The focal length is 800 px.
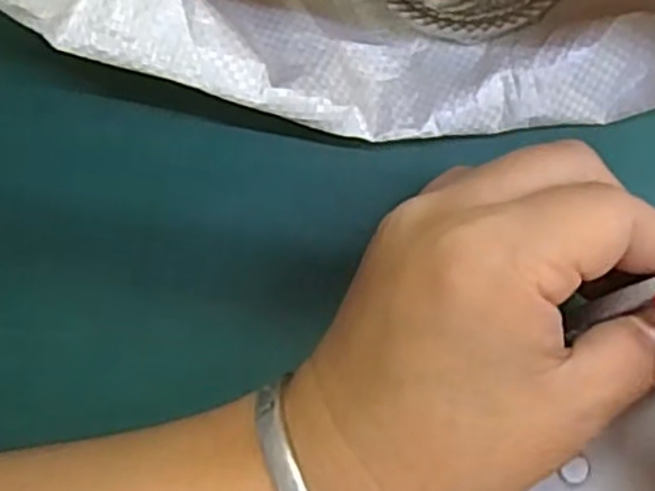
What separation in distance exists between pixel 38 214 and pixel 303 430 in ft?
0.440

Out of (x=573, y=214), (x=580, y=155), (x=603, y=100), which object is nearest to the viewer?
(x=573, y=214)

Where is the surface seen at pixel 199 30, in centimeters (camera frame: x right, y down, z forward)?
(-3.5, -6.0, 22.3)

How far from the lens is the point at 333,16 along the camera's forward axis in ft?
0.868

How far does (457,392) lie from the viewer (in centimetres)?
17.2

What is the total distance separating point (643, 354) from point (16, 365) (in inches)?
7.59

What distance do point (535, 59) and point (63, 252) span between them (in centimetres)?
16.6

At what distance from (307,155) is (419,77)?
0.148ft

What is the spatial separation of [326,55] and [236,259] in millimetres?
73

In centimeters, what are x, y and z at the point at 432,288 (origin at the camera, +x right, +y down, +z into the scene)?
(2.3, 0.9, 17.1)

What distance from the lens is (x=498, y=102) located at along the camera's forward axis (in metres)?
0.250

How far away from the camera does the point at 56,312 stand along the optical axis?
26.7 centimetres

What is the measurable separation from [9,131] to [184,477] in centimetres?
14.2

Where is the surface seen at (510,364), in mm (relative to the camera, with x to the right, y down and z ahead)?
(40, 25, 173)

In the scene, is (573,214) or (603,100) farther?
(603,100)

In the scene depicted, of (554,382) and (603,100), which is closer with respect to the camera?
(554,382)

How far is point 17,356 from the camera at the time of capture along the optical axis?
0.268 meters

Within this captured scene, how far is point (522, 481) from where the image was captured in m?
0.184

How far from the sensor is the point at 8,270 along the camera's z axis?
0.888 ft

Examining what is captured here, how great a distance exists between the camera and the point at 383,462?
0.179 m

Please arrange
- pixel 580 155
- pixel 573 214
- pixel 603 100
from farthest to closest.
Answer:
pixel 603 100 > pixel 580 155 > pixel 573 214

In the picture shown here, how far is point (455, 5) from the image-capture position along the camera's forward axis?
0.844ft
